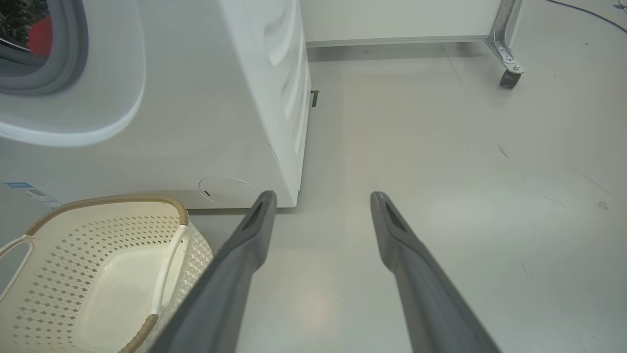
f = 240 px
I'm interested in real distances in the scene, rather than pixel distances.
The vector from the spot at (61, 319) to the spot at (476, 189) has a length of 76.7 cm.
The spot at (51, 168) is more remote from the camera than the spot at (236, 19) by 16.7 cm.
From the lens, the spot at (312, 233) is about 44.9 cm away.
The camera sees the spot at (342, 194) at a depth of 49.5 cm.
